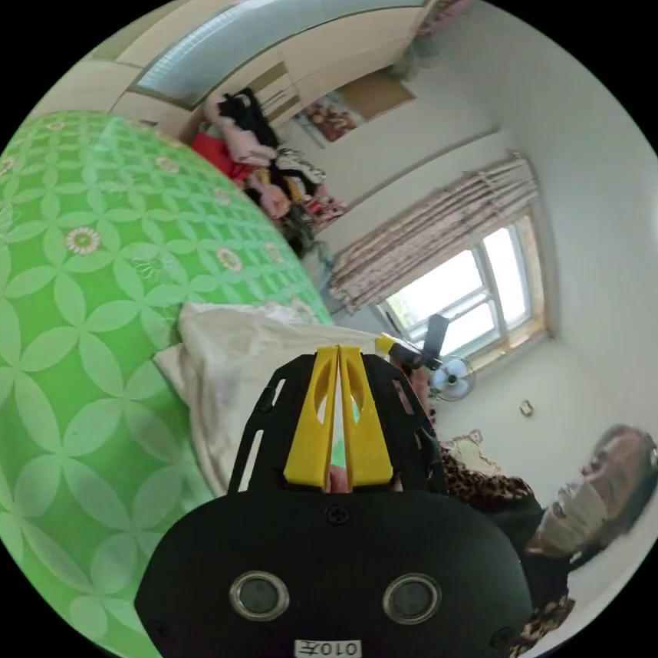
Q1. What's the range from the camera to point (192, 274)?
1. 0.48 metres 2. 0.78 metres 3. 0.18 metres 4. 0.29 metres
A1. 4

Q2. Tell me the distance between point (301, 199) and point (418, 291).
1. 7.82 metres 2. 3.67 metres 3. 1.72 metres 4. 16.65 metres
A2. 3

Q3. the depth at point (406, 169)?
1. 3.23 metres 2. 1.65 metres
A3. 2

